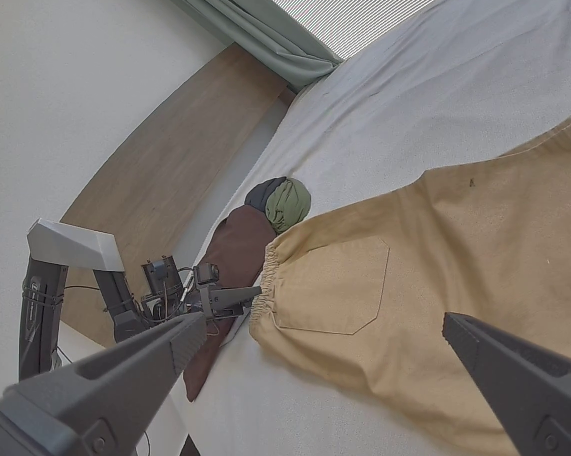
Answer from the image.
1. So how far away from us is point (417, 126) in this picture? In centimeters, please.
36.9 centimeters
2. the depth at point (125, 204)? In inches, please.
35.1 inches
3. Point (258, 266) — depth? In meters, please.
0.507 meters
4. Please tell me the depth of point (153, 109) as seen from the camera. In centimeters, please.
100.5 centimeters
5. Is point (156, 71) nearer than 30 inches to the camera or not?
nope
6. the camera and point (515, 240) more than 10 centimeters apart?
yep
